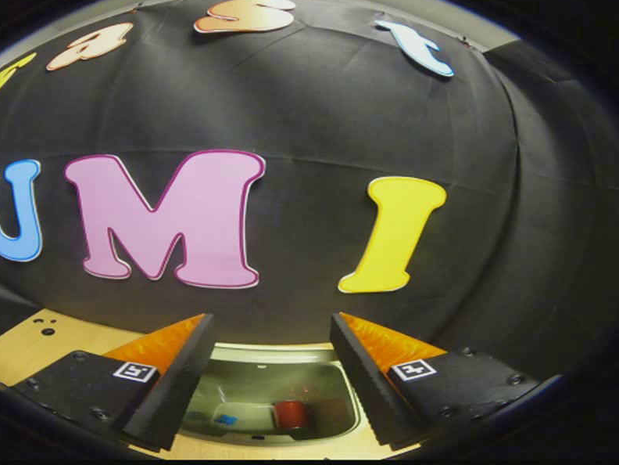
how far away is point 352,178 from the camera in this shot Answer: Approx. 40.0cm
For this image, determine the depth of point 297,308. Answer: Approx. 49.7cm
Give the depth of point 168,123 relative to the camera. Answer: Approx. 30.2cm
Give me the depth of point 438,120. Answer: Approx. 39.4cm
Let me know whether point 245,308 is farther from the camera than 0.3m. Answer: Yep
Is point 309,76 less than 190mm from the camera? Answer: Nope
